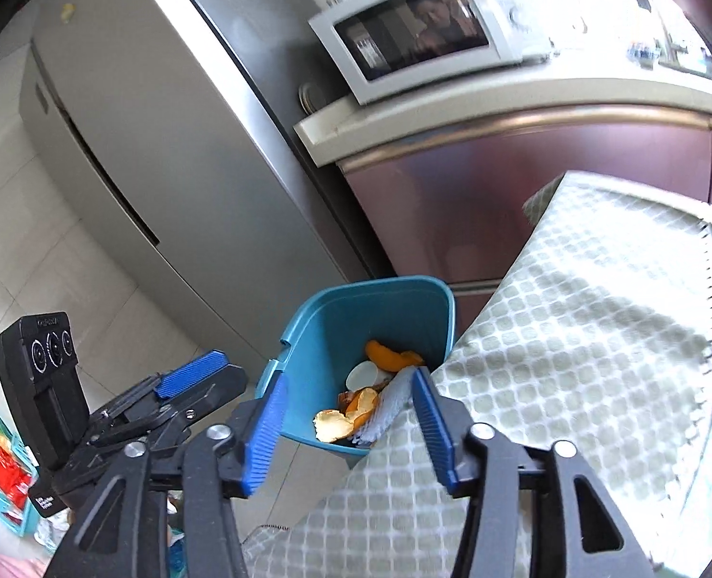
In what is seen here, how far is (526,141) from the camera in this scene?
1.116ft

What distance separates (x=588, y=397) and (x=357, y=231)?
53.7 centimetres

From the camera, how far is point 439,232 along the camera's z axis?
20.58 inches

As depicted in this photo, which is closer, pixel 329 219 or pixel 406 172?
pixel 406 172

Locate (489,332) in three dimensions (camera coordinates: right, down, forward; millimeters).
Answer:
(80, 25, 163)

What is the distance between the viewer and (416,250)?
576mm

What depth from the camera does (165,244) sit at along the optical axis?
673 mm

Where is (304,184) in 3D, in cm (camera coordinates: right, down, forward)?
(-8.7, -18.2, 48.5)

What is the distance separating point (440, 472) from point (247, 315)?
2.629 ft

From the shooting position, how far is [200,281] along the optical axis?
29.54 inches

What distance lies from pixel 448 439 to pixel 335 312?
1.020 ft

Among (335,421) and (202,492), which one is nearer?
(202,492)

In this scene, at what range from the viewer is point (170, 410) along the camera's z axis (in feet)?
0.388

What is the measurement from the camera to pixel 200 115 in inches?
14.50

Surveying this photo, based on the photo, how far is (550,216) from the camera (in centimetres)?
20.4

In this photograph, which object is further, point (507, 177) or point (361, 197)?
point (361, 197)

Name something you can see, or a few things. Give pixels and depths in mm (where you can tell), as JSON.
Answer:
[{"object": "grey fridge", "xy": [145, 131], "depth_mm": 405}, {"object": "white paper cup", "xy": [362, 376], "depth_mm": 392}, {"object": "white foam fruit net", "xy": [390, 401]}, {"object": "green checked cloth", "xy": [562, 356], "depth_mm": 128}, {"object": "teal trash bin", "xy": [327, 327], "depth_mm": 382}]

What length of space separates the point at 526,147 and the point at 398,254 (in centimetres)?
33.5
